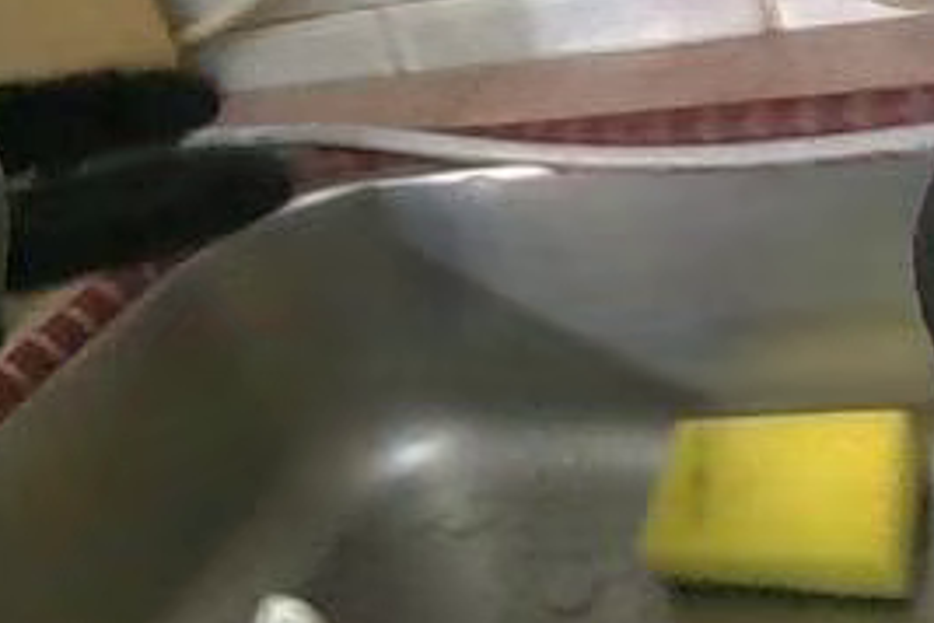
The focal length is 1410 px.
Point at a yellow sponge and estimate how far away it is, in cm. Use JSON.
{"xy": [767, 498], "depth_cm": 52.9}
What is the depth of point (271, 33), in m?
0.741
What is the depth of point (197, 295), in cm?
62.3
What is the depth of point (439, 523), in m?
0.633
